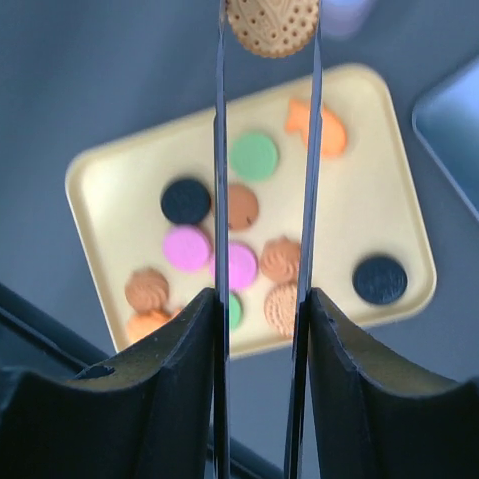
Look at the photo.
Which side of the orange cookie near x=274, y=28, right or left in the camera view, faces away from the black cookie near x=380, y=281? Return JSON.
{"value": "left"}
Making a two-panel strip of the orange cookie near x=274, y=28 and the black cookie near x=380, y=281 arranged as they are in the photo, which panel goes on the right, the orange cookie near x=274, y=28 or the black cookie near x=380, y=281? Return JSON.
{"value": "the black cookie"}
